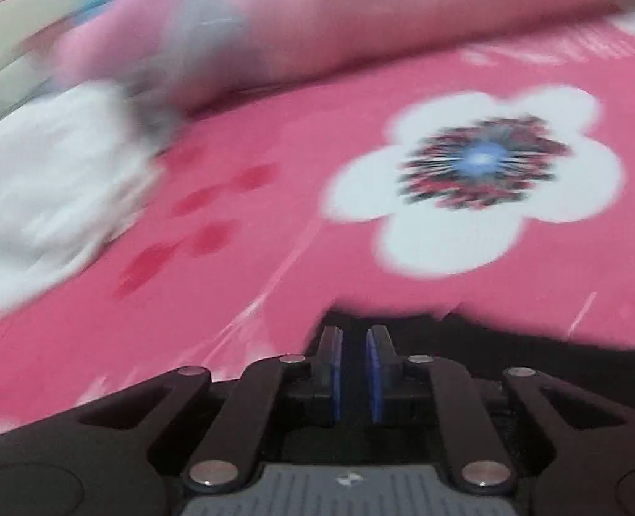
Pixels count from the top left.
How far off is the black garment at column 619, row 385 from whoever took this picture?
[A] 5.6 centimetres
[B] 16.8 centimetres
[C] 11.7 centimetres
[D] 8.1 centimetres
B
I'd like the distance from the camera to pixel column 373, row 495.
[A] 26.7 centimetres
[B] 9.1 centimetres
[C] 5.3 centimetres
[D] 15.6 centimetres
C
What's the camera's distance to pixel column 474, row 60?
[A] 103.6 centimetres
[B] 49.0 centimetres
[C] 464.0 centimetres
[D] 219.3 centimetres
B
